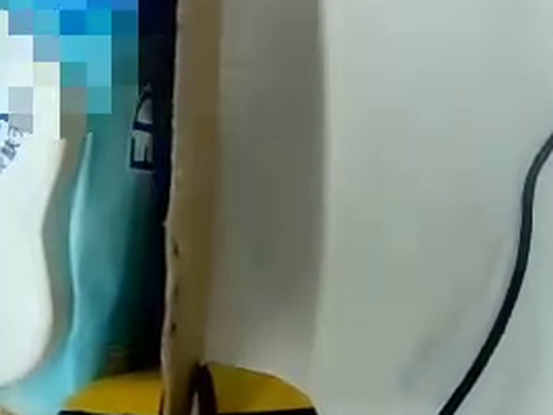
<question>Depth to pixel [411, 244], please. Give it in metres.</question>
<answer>Around 0.14 m.</answer>
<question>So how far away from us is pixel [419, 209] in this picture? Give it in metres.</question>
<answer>About 0.14 m.</answer>
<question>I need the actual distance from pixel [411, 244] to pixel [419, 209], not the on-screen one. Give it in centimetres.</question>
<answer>Looks like 1 cm.</answer>
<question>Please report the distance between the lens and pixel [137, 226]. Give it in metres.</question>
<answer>That's 0.10 m.</answer>
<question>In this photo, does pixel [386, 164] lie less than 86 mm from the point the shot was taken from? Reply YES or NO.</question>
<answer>NO</answer>
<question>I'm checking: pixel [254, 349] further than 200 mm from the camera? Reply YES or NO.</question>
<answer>NO</answer>
